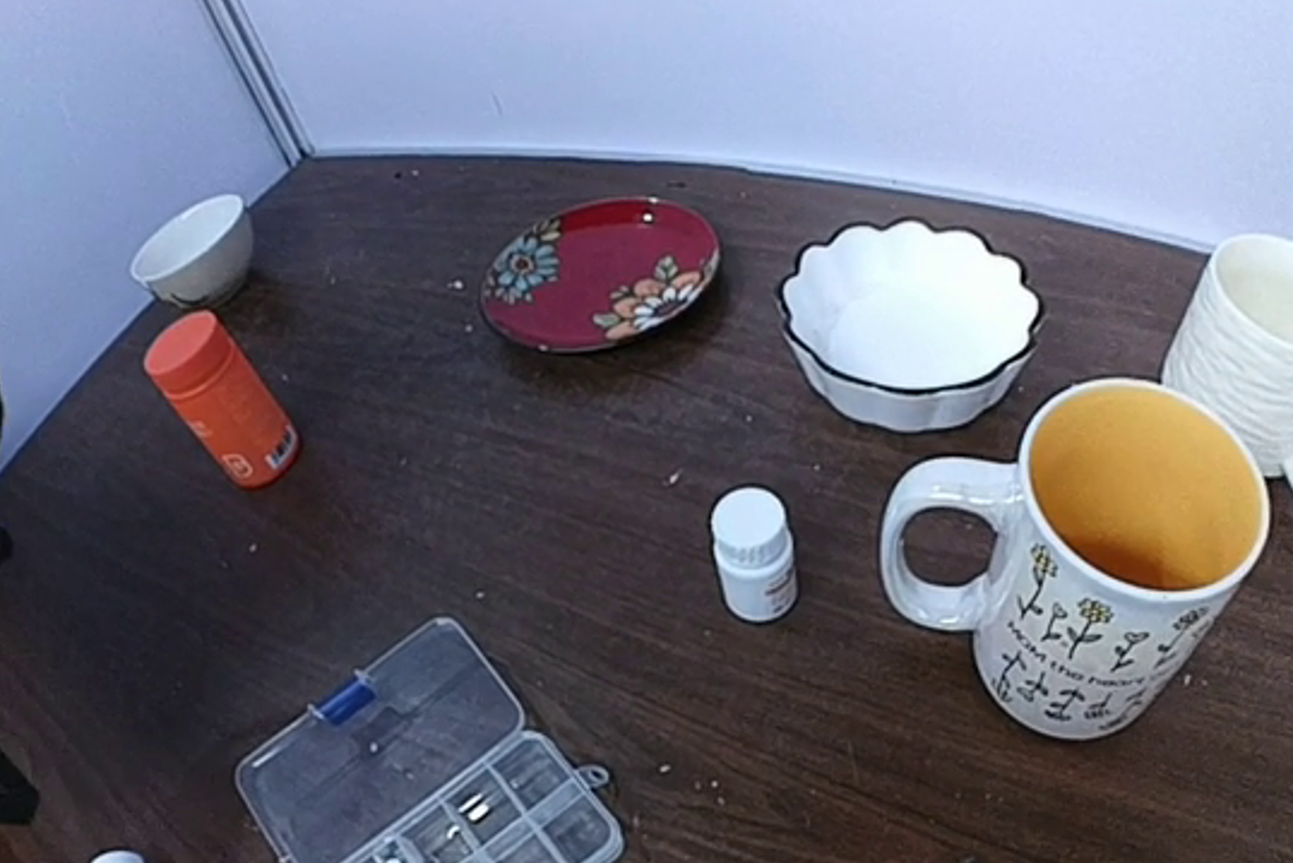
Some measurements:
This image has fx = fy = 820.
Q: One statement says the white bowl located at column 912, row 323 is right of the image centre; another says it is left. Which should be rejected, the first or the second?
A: The second
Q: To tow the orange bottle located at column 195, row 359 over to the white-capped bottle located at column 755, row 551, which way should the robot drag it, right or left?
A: Right
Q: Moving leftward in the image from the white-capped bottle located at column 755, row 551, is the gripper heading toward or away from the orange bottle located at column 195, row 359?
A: Toward
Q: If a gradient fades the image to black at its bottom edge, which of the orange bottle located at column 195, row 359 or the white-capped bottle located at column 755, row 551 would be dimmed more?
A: The white-capped bottle
